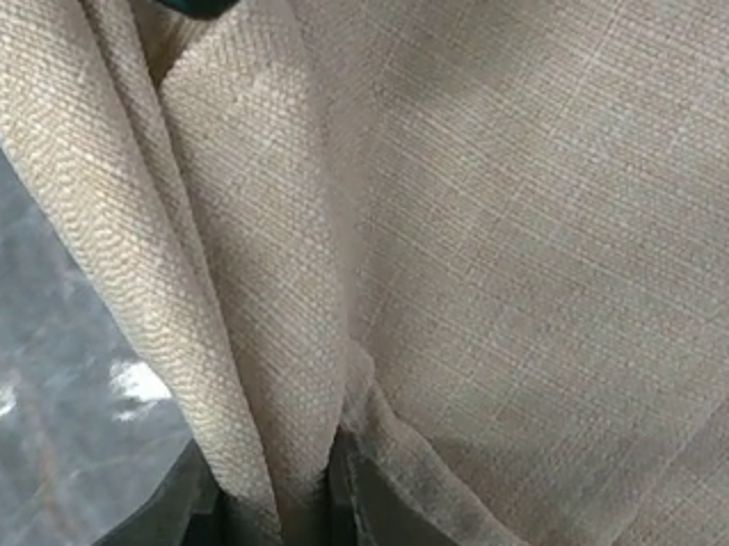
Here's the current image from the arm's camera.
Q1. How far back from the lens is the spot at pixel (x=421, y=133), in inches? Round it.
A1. 5

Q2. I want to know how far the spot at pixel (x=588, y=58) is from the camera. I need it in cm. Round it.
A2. 13

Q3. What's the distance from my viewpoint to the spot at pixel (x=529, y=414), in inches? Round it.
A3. 6

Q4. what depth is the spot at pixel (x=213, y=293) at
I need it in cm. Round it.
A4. 12

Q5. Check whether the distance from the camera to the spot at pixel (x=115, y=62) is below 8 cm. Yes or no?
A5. no

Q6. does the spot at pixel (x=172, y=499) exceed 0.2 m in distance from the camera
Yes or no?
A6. no

